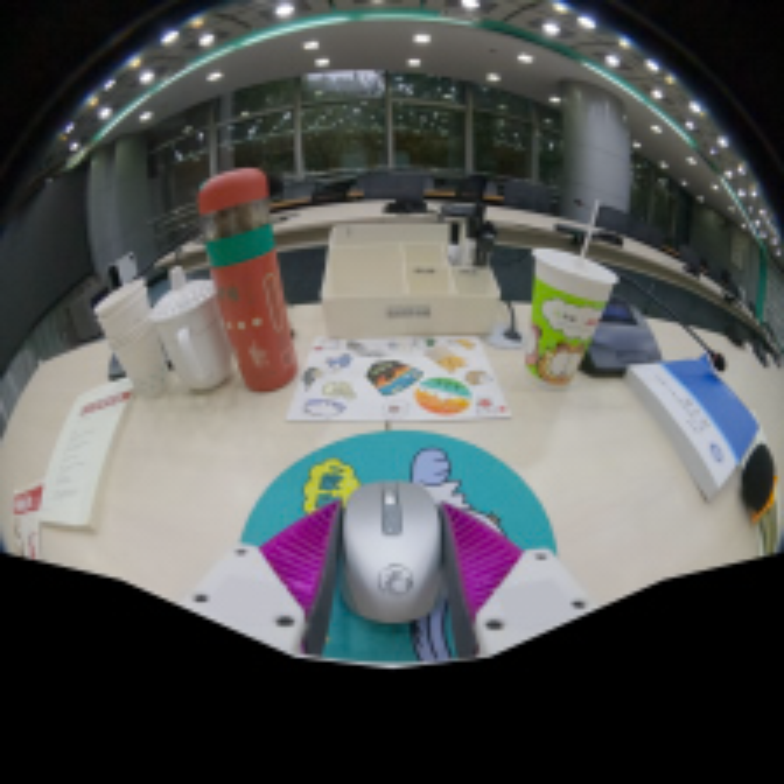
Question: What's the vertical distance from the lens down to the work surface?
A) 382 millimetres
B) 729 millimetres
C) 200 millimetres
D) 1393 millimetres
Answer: C) 200 millimetres

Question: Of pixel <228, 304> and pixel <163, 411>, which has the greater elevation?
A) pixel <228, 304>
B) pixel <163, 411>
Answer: A) pixel <228, 304>

